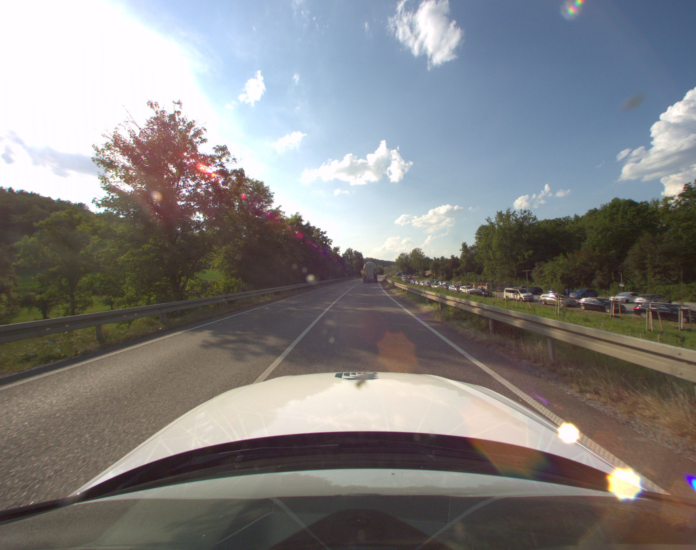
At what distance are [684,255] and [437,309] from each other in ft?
183

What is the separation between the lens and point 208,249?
17.6 meters

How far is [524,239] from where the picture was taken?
207 ft

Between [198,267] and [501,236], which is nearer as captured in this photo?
[198,267]

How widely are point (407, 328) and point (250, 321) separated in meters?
5.34

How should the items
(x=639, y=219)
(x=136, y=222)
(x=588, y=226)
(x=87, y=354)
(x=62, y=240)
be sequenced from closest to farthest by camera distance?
(x=87, y=354) → (x=136, y=222) → (x=62, y=240) → (x=639, y=219) → (x=588, y=226)

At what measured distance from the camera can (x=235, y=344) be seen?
19.4 ft

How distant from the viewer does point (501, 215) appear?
67.6 metres

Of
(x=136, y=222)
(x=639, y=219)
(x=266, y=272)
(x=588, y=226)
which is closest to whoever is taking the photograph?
(x=136, y=222)

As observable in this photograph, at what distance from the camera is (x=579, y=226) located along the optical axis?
6584cm

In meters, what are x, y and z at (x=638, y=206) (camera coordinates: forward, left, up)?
(47.69, -52.28, 12.09)

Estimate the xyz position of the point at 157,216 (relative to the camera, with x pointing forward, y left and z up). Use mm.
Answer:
(15324, 11506, 3293)

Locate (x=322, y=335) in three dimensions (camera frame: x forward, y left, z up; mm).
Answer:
(6759, 779, -1583)

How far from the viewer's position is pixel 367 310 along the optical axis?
11.5m

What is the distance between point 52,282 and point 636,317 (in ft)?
246

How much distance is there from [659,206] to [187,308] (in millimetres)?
82493

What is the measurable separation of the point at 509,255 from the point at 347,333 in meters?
70.4

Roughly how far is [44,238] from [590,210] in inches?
4345

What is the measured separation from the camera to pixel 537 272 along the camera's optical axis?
191ft

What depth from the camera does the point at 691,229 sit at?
3941 cm

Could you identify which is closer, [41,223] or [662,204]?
[41,223]

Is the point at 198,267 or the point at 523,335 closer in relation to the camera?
the point at 523,335

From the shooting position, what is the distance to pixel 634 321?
83.1ft
